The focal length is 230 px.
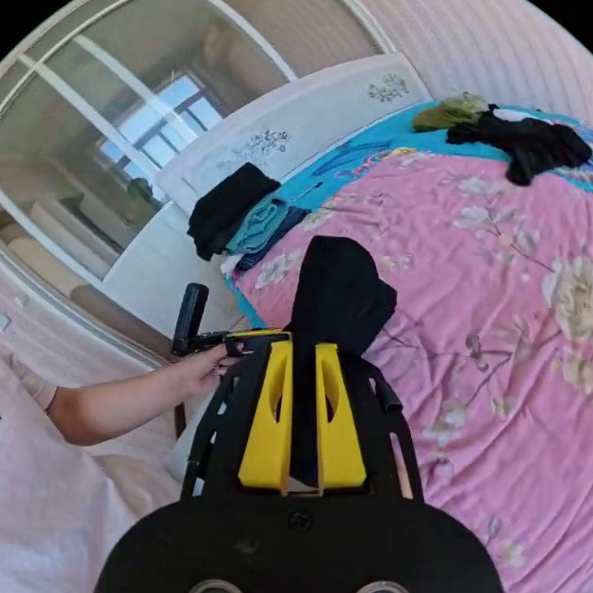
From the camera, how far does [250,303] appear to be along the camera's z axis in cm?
65.6

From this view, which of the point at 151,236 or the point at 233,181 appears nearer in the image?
the point at 233,181

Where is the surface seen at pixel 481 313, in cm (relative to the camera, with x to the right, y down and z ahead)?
(28.0, 1.2, 27.8)

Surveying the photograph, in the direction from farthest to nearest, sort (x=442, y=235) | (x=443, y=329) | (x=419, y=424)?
(x=442, y=235) > (x=443, y=329) > (x=419, y=424)

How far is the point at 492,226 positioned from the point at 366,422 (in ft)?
1.70

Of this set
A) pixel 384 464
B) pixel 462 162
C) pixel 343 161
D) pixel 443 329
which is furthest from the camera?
pixel 343 161

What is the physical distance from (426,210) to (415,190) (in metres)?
0.12

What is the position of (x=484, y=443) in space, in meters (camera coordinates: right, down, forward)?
(0.224, 0.159, 0.171)

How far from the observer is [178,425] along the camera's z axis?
4.112 feet

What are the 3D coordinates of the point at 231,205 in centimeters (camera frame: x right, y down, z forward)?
(-20.7, -29.7, 70.5)

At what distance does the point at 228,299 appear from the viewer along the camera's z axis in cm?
149.8

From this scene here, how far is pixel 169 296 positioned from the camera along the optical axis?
1348 millimetres

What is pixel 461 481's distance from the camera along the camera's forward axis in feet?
0.52

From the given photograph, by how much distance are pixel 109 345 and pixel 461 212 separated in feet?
6.10

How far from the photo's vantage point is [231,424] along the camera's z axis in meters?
0.07

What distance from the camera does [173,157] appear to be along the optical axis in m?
0.96

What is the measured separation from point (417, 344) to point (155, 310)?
59.76 inches

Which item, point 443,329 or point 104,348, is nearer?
point 443,329

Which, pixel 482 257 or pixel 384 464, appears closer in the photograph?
pixel 384 464

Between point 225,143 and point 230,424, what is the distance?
129.8 centimetres

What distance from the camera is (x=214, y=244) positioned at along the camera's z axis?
2.311 feet

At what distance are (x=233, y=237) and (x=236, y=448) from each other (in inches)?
27.80

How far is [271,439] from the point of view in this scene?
0.06 m
